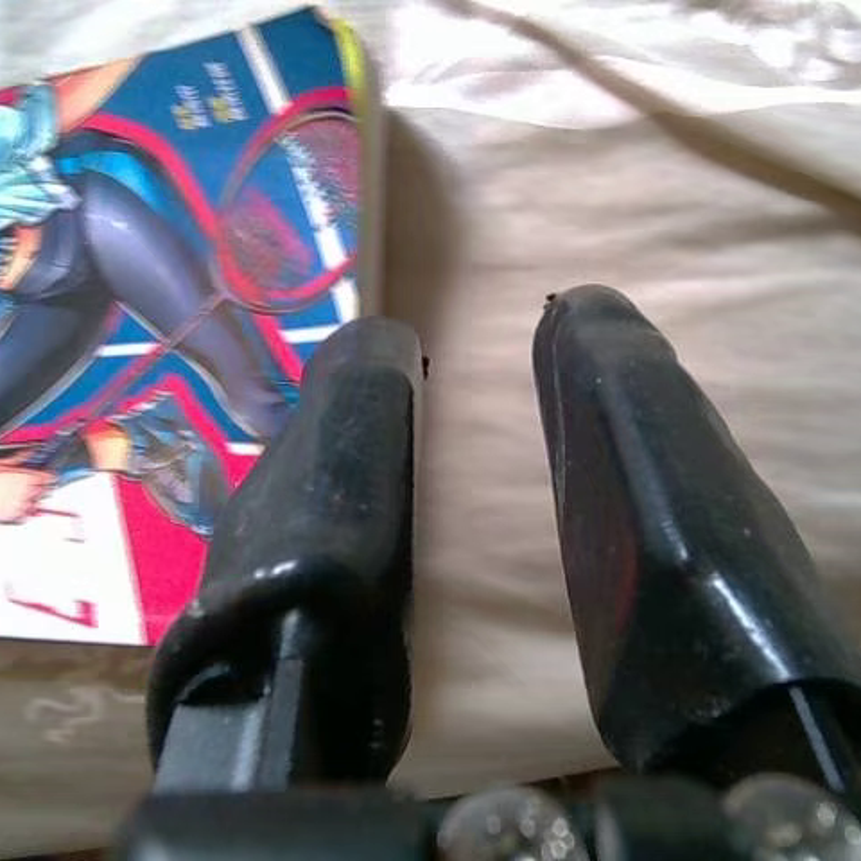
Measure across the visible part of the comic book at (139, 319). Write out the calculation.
Real size ≈ 14.7 cm
Opposite edges: (139, 58), (139, 643)
Apparent size = 643 − 58 = 585 px
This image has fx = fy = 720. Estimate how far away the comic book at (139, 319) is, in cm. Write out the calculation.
Depth = focal length × real size ÷ apparent size = 720 × 14.7 ÷ 585 = 18.1 cm
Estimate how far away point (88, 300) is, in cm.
18.6
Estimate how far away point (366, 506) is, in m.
0.062
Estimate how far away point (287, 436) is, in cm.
6.9
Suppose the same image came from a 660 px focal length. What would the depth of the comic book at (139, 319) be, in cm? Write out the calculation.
Depth = focal length × real size ÷ apparent size = 660 × 14.7 ÷ 585 = 16.6 cm
